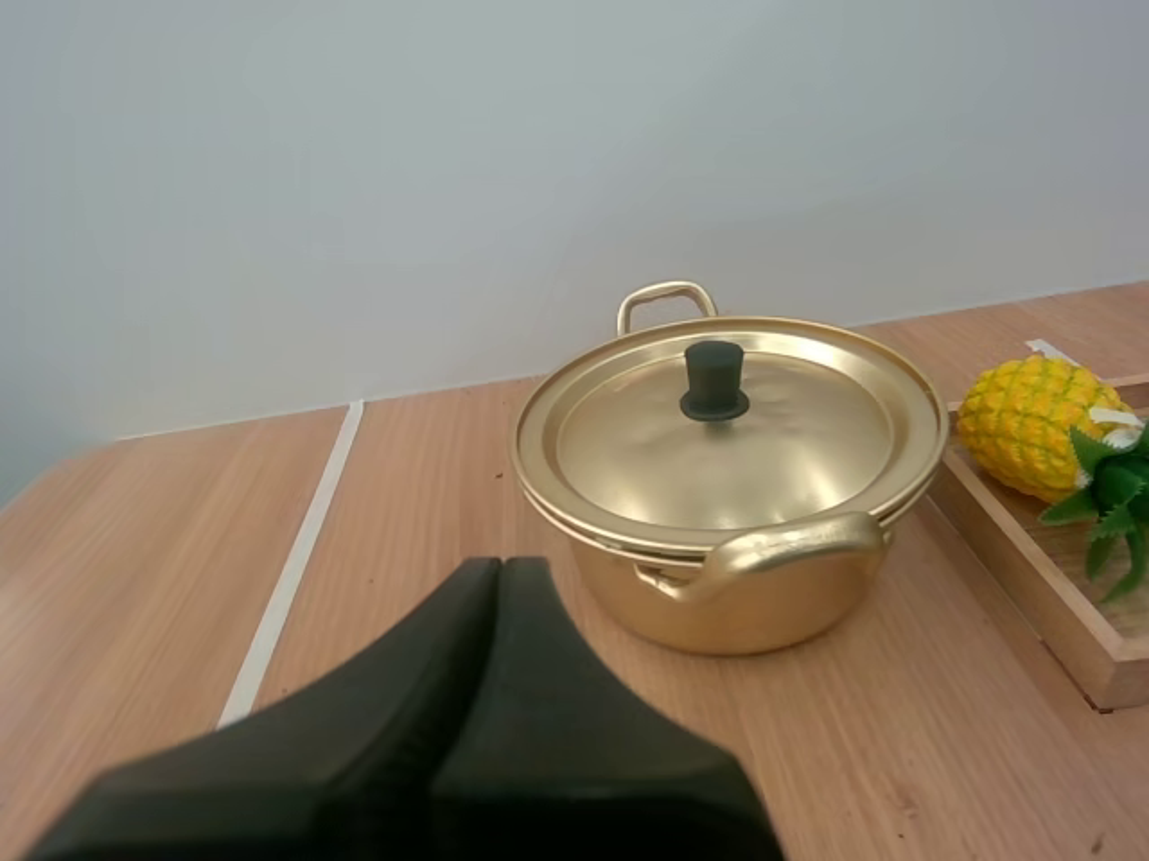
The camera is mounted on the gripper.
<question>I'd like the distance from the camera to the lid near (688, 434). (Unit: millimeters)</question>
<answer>273 mm</answer>
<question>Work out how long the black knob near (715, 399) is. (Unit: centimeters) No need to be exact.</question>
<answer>3 cm</answer>
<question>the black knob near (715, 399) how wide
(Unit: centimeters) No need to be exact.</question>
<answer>2 cm</answer>
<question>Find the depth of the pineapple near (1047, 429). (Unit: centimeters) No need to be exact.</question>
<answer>28 cm</answer>
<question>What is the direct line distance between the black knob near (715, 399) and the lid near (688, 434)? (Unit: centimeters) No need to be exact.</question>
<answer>2 cm</answer>
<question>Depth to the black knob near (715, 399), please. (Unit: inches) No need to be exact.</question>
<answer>11 in</answer>
